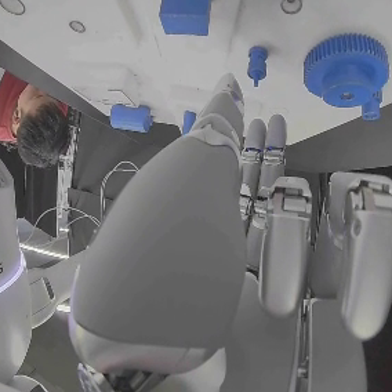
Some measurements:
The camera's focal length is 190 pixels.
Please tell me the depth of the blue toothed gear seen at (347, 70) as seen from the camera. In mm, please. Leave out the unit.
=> 85
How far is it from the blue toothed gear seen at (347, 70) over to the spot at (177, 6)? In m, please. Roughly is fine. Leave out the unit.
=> 0.11
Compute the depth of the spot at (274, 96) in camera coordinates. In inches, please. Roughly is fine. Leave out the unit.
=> 7
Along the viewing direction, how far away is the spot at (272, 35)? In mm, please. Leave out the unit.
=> 95
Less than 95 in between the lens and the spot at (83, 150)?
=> yes
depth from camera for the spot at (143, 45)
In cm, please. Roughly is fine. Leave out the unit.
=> 12
